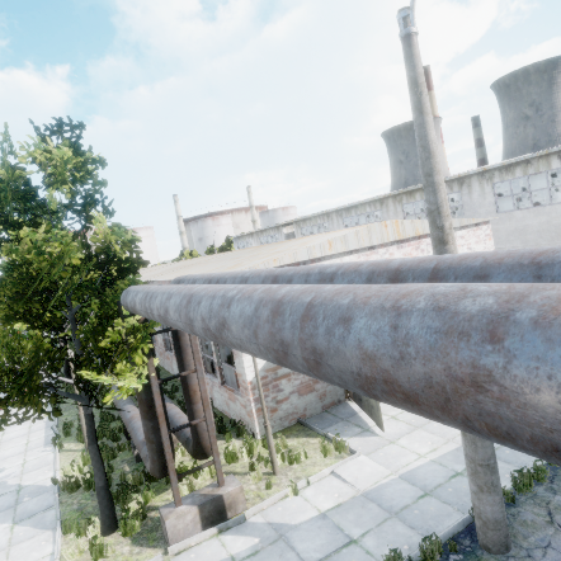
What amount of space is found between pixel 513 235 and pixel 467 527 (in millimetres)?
24031

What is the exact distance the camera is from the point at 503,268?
2378 millimetres

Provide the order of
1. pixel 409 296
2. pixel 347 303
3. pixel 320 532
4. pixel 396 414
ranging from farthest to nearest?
1. pixel 396 414
2. pixel 320 532
3. pixel 347 303
4. pixel 409 296

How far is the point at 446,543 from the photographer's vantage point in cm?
744

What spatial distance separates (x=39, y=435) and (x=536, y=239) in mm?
28804

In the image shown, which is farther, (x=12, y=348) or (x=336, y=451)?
(x=336, y=451)

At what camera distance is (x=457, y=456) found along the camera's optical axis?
9939mm

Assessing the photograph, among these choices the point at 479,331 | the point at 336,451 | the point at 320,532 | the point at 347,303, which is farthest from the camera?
the point at 336,451

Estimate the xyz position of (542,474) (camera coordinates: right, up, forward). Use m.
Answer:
(5.37, -3.97, 8.81)

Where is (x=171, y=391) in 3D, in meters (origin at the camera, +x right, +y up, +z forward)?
(-4.70, -4.76, 17.49)

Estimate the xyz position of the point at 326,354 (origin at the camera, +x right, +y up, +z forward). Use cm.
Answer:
(23, -37, 207)

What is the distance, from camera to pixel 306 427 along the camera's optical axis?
1268cm

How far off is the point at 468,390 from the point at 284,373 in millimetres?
11824

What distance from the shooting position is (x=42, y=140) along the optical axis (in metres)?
8.65

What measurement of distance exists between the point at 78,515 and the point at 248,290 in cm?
907

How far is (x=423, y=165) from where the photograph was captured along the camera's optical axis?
21.7 feet

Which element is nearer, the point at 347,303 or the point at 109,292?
the point at 347,303

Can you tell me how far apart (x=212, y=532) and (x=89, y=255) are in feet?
20.8

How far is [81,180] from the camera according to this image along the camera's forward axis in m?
8.98

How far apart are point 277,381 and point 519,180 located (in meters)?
40.2

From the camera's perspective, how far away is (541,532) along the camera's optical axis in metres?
7.37

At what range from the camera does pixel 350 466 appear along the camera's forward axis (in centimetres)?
1011

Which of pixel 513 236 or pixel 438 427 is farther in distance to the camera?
pixel 513 236
